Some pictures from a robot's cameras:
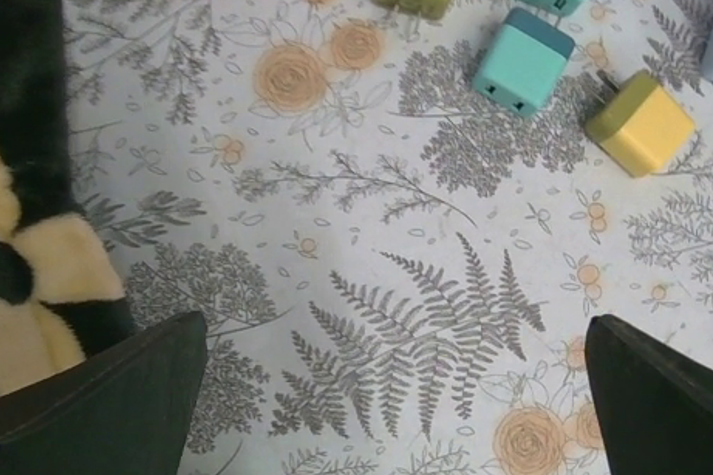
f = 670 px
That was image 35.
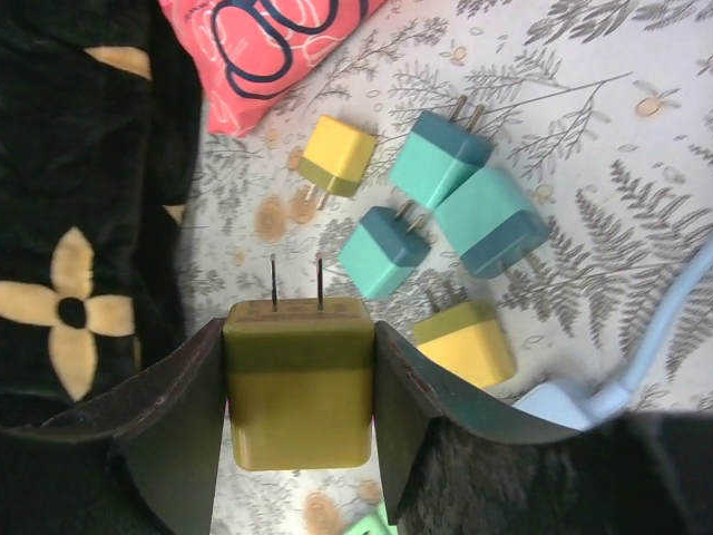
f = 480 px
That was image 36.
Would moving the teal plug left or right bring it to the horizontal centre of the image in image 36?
left
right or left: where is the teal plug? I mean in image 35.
right
